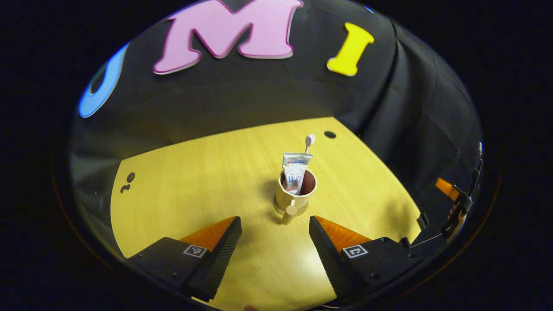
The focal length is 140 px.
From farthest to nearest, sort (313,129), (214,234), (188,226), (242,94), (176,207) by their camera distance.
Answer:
(313,129)
(242,94)
(176,207)
(188,226)
(214,234)

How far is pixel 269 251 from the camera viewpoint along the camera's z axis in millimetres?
237

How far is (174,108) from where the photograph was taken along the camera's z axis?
29.9 centimetres

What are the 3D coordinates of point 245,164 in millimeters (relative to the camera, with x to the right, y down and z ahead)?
(-93, 19, 414)

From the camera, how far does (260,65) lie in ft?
0.94

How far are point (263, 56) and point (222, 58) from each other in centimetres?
10.4

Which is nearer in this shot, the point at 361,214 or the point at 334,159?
the point at 361,214

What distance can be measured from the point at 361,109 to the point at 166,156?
0.95 m

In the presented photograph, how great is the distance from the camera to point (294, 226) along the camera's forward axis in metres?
0.28

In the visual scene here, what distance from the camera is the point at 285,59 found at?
0.29 metres

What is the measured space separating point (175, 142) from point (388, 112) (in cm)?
99.7

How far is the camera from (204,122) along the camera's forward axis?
40.5 centimetres

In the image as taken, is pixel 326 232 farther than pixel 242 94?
No

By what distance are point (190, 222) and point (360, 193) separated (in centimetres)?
47.8

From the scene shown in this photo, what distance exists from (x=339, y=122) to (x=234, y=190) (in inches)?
24.33

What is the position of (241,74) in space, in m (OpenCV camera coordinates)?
(-0.092, -0.254, 0.297)

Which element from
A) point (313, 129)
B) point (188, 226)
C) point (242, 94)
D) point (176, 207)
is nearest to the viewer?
point (188, 226)

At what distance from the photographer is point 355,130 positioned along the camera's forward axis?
724mm

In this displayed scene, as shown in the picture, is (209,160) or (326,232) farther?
(209,160)

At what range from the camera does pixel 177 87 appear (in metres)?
0.25

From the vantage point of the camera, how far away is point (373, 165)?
430 mm

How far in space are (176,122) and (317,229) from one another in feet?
1.58

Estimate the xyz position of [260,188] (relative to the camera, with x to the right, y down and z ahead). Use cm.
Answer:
(-4.1, 8.8, 35.9)
